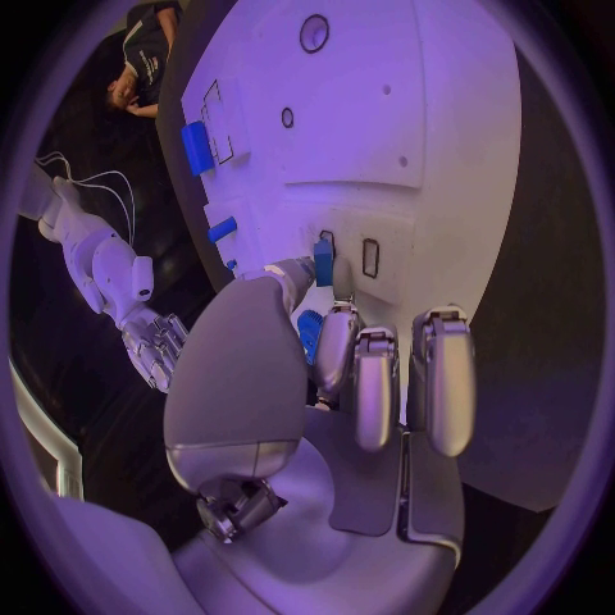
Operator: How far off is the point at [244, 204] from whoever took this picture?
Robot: 18.7 cm
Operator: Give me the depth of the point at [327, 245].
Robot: 12.8 cm
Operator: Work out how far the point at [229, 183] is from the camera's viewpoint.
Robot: 19.4 cm
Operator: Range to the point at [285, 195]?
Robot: 14.7 cm
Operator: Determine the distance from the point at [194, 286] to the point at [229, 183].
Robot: 107.4 cm
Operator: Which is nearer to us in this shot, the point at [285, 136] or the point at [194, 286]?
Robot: the point at [285, 136]
